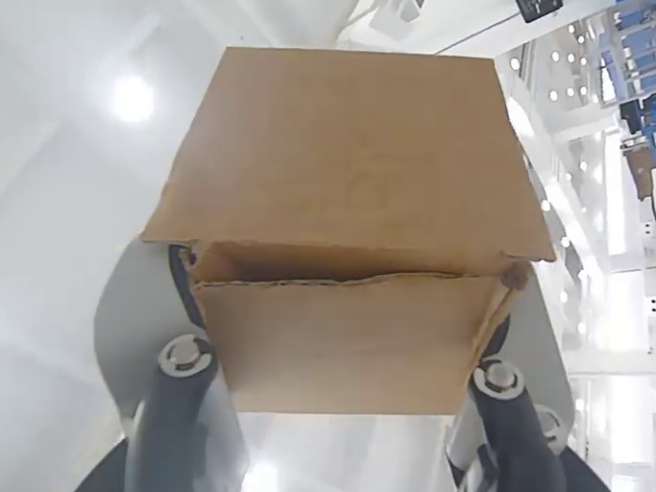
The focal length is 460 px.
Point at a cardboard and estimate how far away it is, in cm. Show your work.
Location: (353, 204)
Edges: (146, 226), (549, 238)
Size in the image = √((549 − 146)² + (238 − 226)²) = 403 px
Physical size ≈ 8.6 cm
Depth = focal length × physical size / size in the image = 460 × 8.6 / 403 = 9.8 cm
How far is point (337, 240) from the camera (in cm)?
9.5
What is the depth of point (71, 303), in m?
4.96
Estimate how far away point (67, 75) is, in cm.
497.1
